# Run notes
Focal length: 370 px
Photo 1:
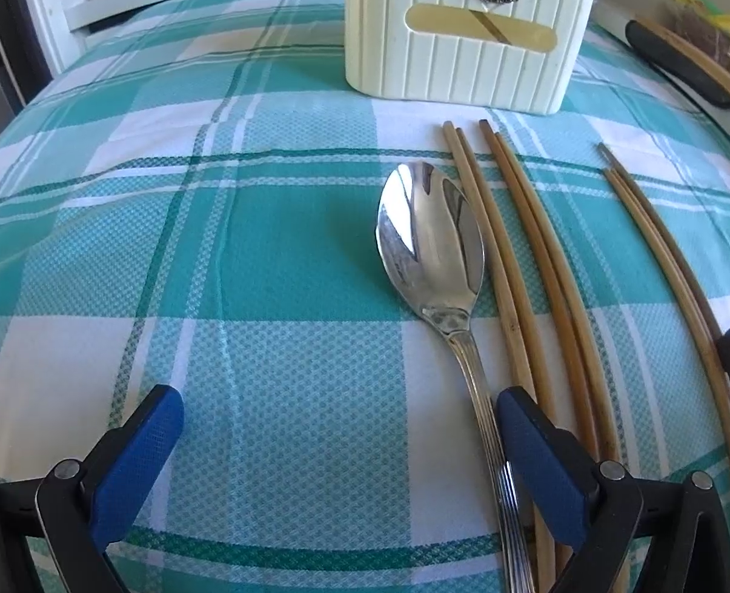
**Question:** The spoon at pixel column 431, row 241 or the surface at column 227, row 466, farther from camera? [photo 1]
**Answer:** the spoon at pixel column 431, row 241

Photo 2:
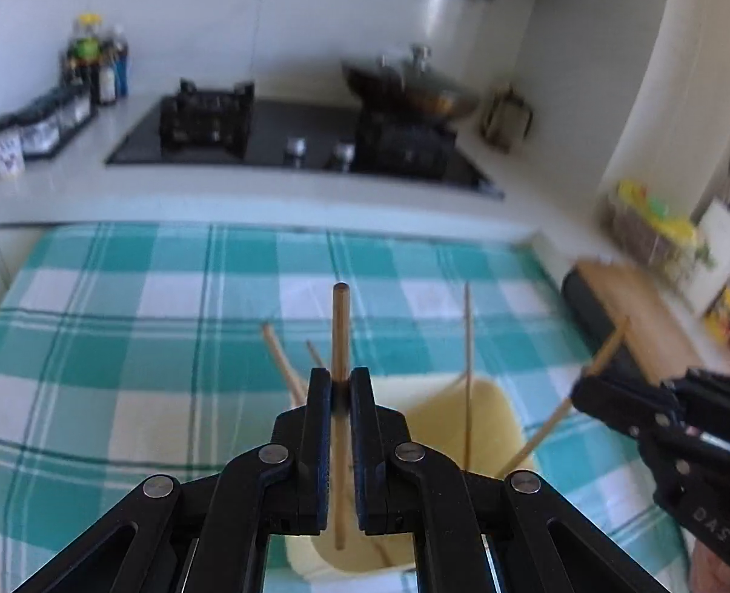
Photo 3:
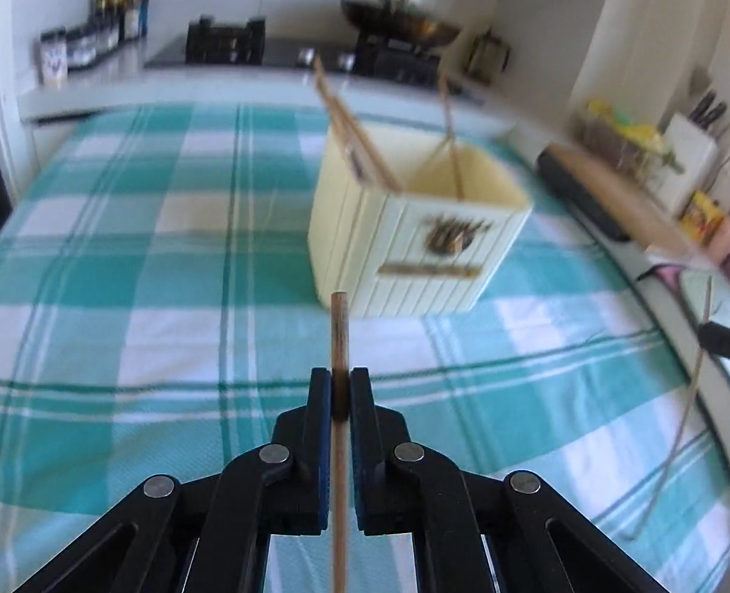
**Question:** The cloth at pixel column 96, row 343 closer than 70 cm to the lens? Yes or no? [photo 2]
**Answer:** yes

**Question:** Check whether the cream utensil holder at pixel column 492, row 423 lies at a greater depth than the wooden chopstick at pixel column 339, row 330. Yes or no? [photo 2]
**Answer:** yes

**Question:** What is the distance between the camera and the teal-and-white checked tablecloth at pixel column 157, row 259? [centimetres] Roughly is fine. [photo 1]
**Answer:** 14 cm

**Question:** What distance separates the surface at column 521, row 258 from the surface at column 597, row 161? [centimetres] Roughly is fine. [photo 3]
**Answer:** 48 cm

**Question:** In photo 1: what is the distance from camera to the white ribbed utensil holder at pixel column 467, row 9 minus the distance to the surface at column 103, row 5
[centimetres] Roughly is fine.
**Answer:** -24 cm

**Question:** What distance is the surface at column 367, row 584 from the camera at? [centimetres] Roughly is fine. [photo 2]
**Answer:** 24 cm

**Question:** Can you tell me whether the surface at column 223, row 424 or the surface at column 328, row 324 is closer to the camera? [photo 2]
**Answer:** the surface at column 223, row 424

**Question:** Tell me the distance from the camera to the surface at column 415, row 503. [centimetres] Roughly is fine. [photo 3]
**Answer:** 7 cm

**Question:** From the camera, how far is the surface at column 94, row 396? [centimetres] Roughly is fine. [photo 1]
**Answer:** 10 cm

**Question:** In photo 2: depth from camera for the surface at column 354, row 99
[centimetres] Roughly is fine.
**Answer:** 96 cm

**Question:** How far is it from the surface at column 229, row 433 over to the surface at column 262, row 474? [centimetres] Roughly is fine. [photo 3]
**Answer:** 18 cm

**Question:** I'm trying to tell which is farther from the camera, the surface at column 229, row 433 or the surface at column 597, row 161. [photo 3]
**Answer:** the surface at column 597, row 161

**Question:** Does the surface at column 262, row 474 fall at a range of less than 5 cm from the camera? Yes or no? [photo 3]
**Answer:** no

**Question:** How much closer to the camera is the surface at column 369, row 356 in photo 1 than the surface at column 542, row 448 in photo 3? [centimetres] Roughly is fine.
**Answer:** 15 cm

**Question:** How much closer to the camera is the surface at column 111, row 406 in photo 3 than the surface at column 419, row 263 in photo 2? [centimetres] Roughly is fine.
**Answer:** 36 cm

